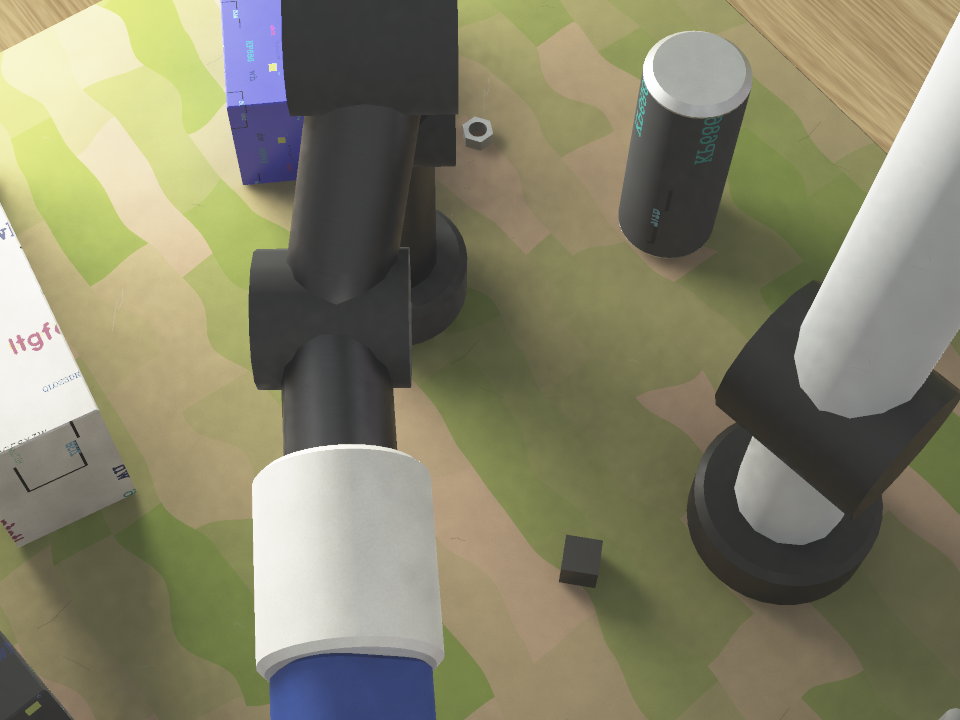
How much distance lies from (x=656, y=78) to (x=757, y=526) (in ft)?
0.718

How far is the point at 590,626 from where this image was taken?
0.739 metres

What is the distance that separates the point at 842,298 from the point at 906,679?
245mm

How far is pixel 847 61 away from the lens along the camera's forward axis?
1.896m

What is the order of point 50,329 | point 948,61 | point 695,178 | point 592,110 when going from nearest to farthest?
point 948,61
point 50,329
point 695,178
point 592,110

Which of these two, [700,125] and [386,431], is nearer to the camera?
[386,431]

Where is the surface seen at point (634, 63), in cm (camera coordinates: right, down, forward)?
(9.2, -17.6, 90.3)

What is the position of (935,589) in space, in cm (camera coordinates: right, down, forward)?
(22.4, 11.3, 75.0)

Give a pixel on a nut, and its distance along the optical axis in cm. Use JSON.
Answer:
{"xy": [477, 126], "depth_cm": 87.4}

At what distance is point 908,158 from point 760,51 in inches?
16.29

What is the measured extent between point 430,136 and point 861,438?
0.731ft

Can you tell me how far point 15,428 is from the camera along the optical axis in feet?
2.230

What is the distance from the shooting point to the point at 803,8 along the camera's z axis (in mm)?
1935

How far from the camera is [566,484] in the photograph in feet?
2.539

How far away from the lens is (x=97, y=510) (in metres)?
0.762

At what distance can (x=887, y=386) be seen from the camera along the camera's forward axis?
1.936ft

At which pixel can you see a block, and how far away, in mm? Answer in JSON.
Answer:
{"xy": [580, 561], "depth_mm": 735}

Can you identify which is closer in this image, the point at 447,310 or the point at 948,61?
the point at 948,61

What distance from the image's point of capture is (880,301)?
1.816 ft
